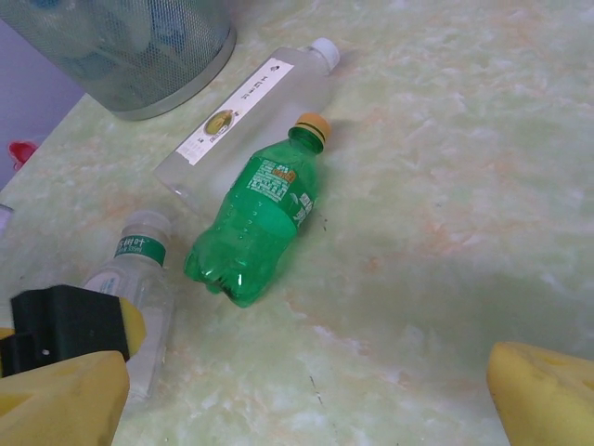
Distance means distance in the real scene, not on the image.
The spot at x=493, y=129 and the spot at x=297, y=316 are 207 millimetres apart.
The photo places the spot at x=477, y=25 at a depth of 341 millimetres.
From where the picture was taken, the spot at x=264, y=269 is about 250 millimetres away.
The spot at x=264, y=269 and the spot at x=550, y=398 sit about 195 millimetres from each other.
